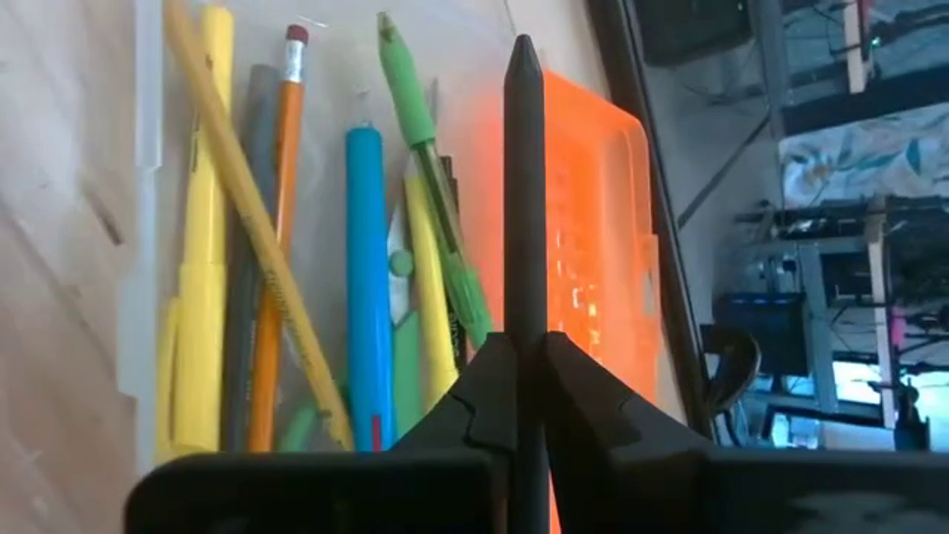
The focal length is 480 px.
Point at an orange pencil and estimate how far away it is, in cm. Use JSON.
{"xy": [291, 88], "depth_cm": 15.1}
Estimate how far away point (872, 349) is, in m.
2.808
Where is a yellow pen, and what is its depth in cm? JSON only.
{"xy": [199, 347], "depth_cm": 12.7}
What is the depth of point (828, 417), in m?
3.002
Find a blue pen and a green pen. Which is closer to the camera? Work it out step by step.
Blue pen: at (366, 229), depth: about 15.9 cm
Green pen: at (466, 294), depth: about 18.6 cm
Depths: 15.9 < 18.6
Answer: blue pen
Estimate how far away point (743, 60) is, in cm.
265.0
